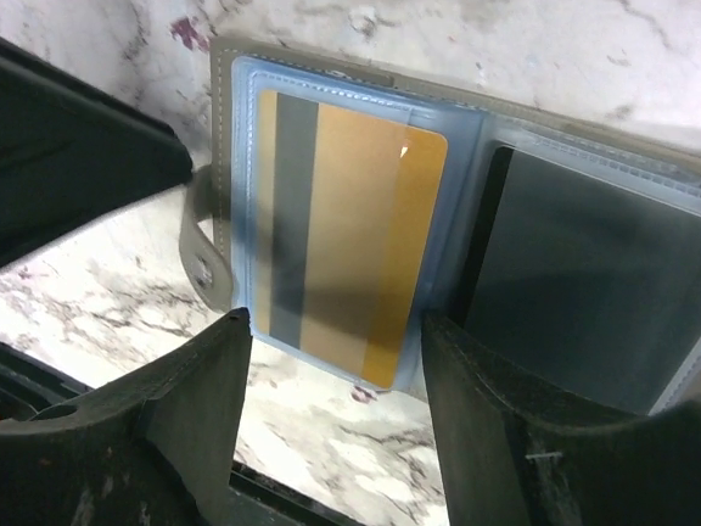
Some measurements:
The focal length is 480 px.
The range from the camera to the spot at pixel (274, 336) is 17 cm.
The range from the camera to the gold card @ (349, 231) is 14 cm.
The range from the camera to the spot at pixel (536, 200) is 12 cm.
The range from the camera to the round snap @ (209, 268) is 15 cm.
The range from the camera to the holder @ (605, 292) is 12 cm.
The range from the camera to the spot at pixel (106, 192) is 13 cm.
